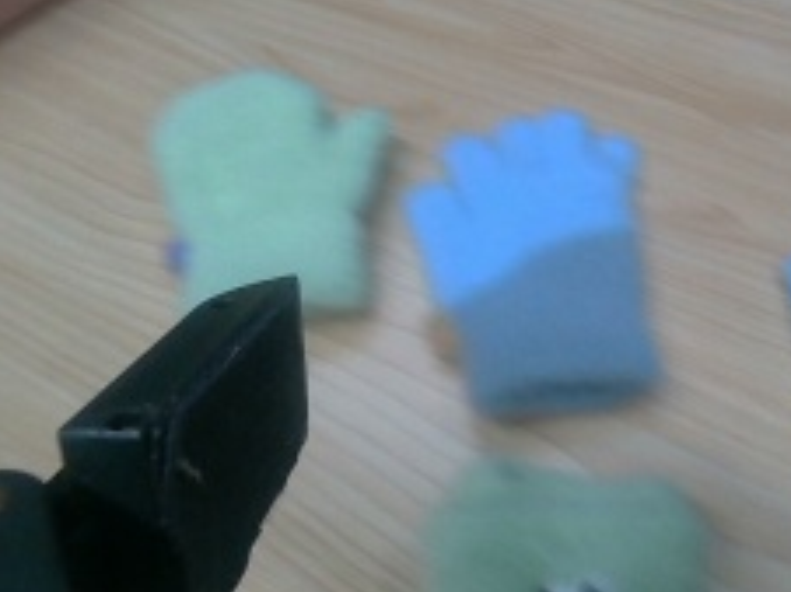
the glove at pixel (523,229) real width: 7.1 centimetres
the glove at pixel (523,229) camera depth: 26.1 centimetres
